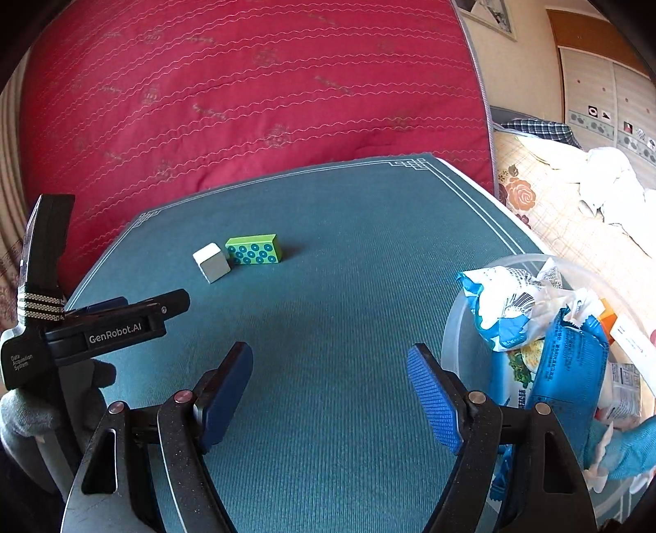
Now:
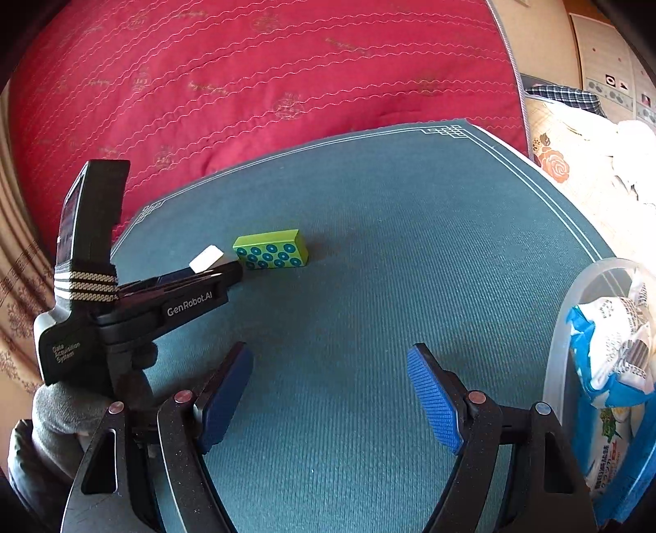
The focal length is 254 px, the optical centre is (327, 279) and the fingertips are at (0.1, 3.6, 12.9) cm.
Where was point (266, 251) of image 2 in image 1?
[250, 249]
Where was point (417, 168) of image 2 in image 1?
[378, 194]
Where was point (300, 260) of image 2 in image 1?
[276, 257]
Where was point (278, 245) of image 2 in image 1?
[260, 245]
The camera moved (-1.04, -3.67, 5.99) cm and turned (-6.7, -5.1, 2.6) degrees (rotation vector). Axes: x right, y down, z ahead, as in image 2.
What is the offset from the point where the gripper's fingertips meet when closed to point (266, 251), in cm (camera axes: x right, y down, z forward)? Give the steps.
Same point in image 1: (250, 249)
Lens distortion: small
Without the rotation = (250, 249) rotated by (6.7, 5.1, -2.6) degrees = (271, 222)
Parallax in y = 222 - 251 = -29 px
Pixels from centre = 222 - 279 = -57 px
Depth = (focal length * move down - pixels from centre * move ahead) / parallax = (254 * (-3.67) - (-57) * 5.99) / (-29) = (-932.18 - (-341.43)) / (-29) = -590.75 / (-29) = 20.4 cm
Right of the camera = (x - centre x) * depth / focal length = (266 - 327) * 20.4 / 254 = -4.9 cm
Down from the camera = (y - centre y) * depth / focal length = (251 - 279) * 20.4 / 254 = -2.2 cm
From the fingertips = (right, down, depth) - fingertips = (-4.9, -2.2, 20.4) - (0.1, 3.6, 12.9) = (-5.0, -5.8, 7.5) cm
Between the fingers? no
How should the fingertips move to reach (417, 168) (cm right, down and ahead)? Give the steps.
Same point in image 1: (378, 194)
Lens distortion: too large to triangulate
Estimated depth: about 28.2 cm
Right of the camera: about 11.2 cm
Down from the camera: about -13.8 cm
From the fingertips = (right, down, depth) - fingertips = (11.2, -13.8, 28.2) - (0.1, 3.6, 12.9) = (11.1, -17.4, 15.3) cm
Between the fingers? no
